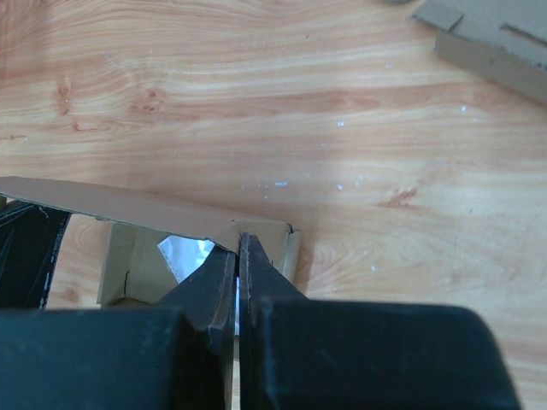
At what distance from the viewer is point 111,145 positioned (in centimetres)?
28.4

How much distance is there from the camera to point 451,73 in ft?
0.735

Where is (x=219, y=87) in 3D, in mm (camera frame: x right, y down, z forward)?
(-40, -85, 262)

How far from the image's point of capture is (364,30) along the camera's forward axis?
0.238m

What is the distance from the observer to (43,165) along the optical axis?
303mm

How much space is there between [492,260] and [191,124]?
20.9 cm

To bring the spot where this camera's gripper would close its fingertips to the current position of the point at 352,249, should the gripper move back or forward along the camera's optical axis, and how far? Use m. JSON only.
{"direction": "forward", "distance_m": 0.085}

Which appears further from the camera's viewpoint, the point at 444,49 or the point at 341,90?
the point at 341,90

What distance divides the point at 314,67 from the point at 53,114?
0.744 feet

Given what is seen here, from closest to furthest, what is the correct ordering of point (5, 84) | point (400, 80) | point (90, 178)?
point (400, 80), point (90, 178), point (5, 84)

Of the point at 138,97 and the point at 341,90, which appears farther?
the point at 138,97

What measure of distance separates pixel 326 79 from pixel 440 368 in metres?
0.232

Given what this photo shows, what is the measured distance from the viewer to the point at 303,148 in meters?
0.244

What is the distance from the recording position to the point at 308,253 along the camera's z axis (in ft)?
0.788

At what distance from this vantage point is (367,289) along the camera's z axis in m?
0.230

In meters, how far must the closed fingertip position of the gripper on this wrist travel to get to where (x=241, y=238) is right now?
0.013

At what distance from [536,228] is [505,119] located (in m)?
0.062

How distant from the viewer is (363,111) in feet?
0.773

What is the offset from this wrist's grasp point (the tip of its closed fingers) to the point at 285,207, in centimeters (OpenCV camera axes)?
(2.8, -1.5, 9.8)

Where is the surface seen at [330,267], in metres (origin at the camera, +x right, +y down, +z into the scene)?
(0.035, 0.040, 0.236)

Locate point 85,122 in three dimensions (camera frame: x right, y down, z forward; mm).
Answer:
(-158, -69, 293)

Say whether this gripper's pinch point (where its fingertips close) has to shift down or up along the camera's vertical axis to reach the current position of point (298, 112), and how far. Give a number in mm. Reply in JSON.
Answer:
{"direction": "up", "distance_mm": 79}

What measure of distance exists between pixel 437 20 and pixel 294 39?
0.281 feet

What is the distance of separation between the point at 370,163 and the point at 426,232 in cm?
5.2

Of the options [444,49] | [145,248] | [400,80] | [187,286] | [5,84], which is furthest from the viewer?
[5,84]

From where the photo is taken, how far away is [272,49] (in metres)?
0.253

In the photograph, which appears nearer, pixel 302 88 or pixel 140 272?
pixel 302 88
